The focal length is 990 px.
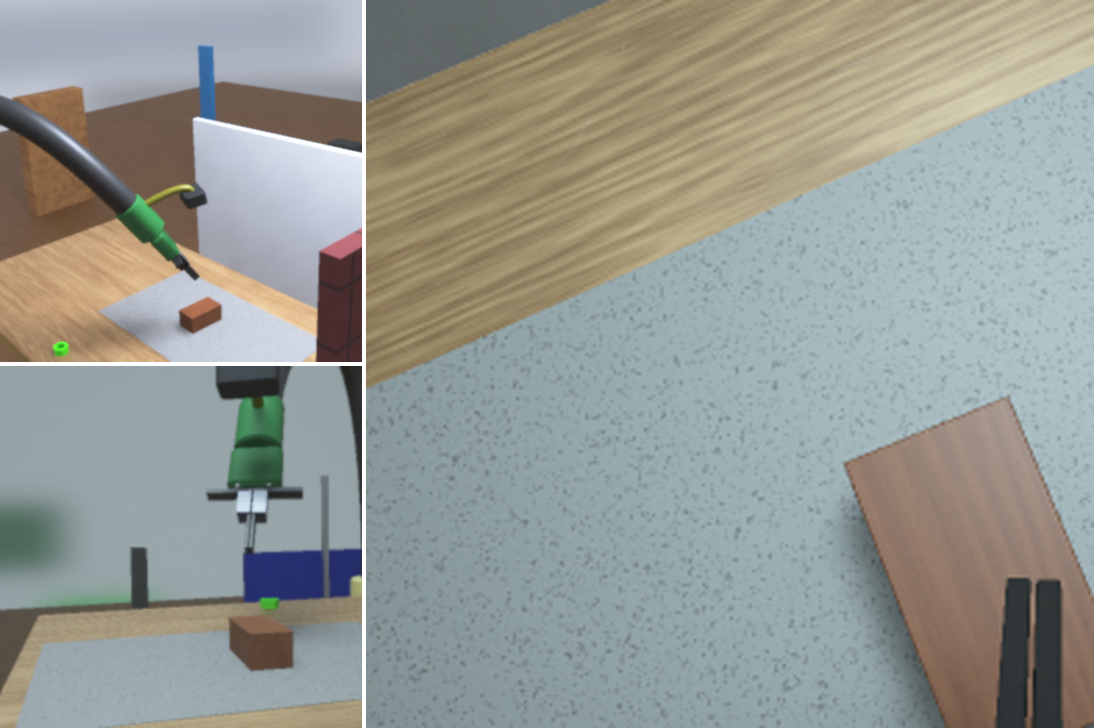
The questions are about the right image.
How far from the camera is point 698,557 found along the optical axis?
0.896 ft

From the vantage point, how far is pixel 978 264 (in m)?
0.270

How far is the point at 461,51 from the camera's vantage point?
2.640 ft

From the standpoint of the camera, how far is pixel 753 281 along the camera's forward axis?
0.941 ft

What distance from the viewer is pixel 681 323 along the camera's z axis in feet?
0.950

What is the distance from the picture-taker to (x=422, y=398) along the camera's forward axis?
0.305 metres

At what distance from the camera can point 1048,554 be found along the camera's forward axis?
21.4cm
